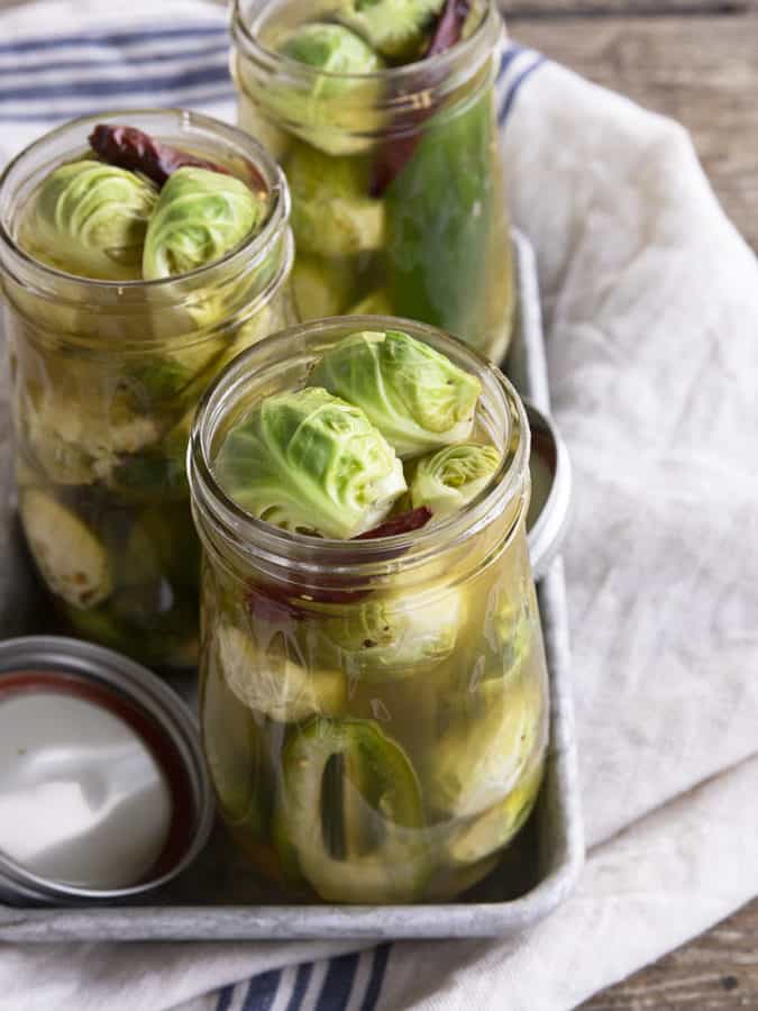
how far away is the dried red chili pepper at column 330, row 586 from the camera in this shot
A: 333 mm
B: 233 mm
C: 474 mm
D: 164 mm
C
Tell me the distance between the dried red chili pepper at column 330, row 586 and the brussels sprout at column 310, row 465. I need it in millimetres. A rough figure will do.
26 mm
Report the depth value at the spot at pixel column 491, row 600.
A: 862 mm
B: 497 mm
B
